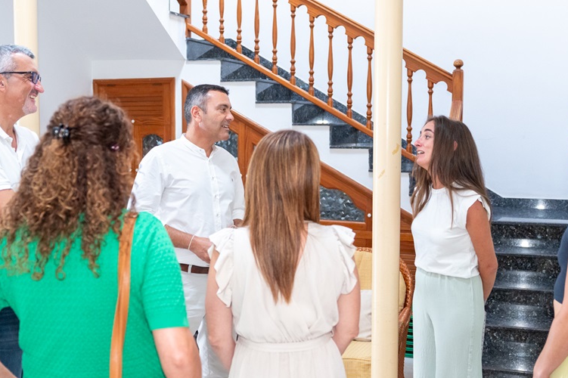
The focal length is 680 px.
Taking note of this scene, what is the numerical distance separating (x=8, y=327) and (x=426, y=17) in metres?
5.31

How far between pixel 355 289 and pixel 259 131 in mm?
3839

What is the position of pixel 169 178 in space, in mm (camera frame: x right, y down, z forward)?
(-522, -50, 3073)

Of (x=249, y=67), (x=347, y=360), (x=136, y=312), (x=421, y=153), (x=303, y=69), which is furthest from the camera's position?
(x=303, y=69)

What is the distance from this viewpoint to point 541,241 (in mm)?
5001

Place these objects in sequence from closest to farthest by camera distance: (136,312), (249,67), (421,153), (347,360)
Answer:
1. (136,312)
2. (421,153)
3. (347,360)
4. (249,67)

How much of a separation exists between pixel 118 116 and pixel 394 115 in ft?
5.57

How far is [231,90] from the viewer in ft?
18.9

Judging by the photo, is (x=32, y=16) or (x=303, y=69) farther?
(x=303, y=69)

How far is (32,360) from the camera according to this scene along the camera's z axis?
1.45 m

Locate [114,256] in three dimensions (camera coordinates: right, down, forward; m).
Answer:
(-0.35, 0.14, 1.39)

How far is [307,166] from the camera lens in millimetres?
1859

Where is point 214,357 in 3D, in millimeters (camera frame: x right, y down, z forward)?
(-311, 753, 3032)

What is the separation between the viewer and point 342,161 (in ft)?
18.0

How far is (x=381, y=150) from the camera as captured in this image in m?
2.95

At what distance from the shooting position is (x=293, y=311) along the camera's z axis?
1.88 metres

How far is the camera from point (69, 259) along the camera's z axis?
1.38 meters

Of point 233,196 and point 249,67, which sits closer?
point 233,196

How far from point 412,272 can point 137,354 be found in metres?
3.73

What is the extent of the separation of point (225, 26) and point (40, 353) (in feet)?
19.4

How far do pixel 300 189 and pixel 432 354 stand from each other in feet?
4.43

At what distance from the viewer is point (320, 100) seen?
5704 millimetres
